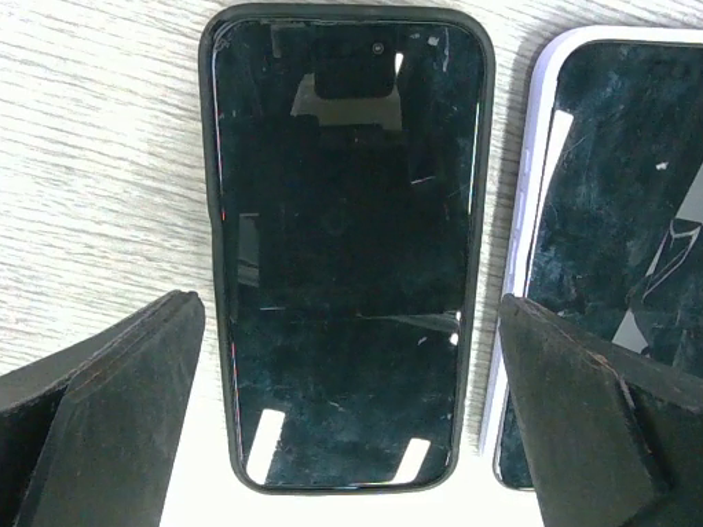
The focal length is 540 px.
Which is the far one, the surface at (x=443, y=505) or the surface at (x=402, y=121)? Answer in a sentence.
Answer: Comparing the surface at (x=402, y=121) and the surface at (x=443, y=505), the more distant object is the surface at (x=443, y=505).
How far apart are the surface at (x=482, y=33) and the surface at (x=402, y=121) in real space, point to point? Answer in a sentence.
Answer: As the crow flies, the surface at (x=482, y=33) to the surface at (x=402, y=121) is 30mm.
What's the z-distance of the surface at (x=595, y=379) from the camera? Answer in a sentence.
Answer: The range from the camera to the surface at (x=595, y=379) is 91mm.
Give me the range from the camera to the surface at (x=482, y=33). Tell me briefly.
Answer: From the lens, the surface at (x=482, y=33) is about 135mm away.
Estimate how far from the lens the surface at (x=689, y=223) is. Answer in a sentence.
Answer: Along the camera's viewing axis, the surface at (x=689, y=223) is 152mm out.
For the surface at (x=101, y=380) and the surface at (x=394, y=475), which is farther from the camera? Answer in a sentence.
Answer: Between the surface at (x=101, y=380) and the surface at (x=394, y=475), the object deeper in the scene is the surface at (x=394, y=475).
How far is the surface at (x=689, y=223) located from the surface at (x=394, y=475)? Answer in a sentence.
Answer: The 3D distance between the surface at (x=689, y=223) and the surface at (x=394, y=475) comes to 121mm.
